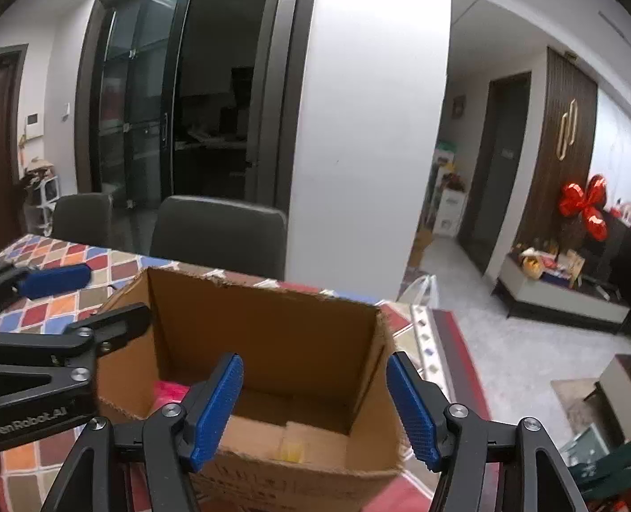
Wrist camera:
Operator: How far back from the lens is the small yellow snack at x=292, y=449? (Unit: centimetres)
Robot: roughly 21.6 cm
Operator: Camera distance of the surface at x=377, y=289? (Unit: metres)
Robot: roughly 1.378 m
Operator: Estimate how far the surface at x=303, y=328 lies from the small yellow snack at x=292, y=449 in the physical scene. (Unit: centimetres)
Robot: roughly 12.3 cm
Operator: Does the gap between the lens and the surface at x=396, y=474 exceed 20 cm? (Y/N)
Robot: N
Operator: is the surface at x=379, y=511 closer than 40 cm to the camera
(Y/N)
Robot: Y
